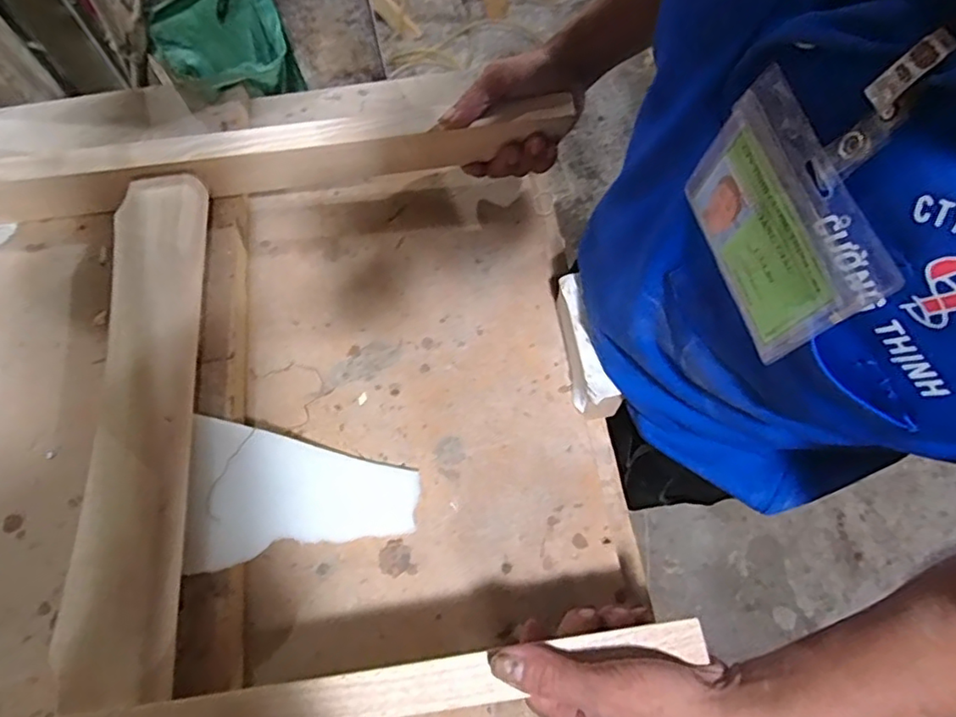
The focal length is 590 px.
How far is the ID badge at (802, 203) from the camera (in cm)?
25.3
